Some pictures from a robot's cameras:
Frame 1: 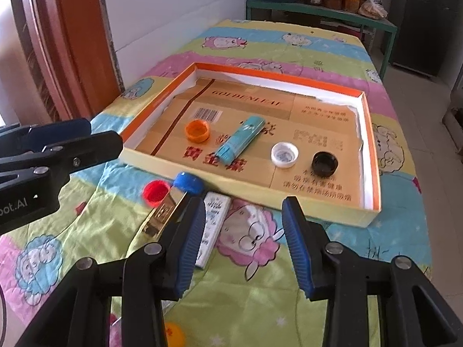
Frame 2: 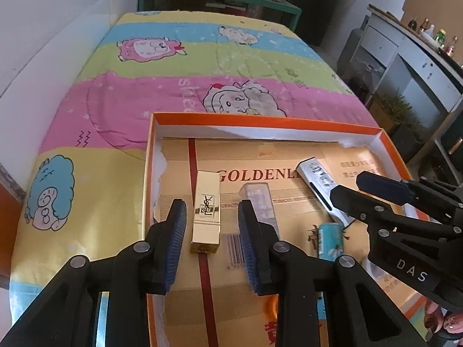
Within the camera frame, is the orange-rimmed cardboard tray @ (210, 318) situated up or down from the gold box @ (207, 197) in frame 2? Down.
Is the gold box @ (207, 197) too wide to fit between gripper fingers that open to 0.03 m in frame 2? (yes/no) No.
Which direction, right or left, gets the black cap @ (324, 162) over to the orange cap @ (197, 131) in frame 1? Left.
